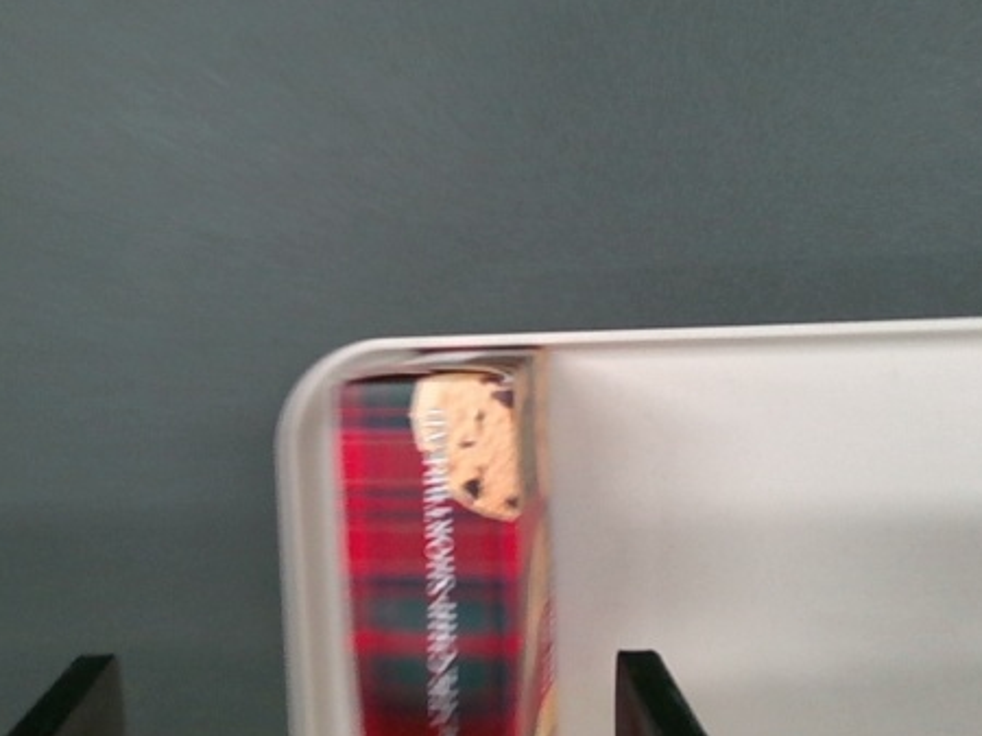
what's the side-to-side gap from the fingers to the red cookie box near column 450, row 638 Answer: Right 1.7 centimetres.
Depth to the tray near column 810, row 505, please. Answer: 23.8 centimetres.
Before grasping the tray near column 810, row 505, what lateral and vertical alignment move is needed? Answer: Right 12.1 centimetres, up 0.6 centimetres.
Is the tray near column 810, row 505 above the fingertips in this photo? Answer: Yes.
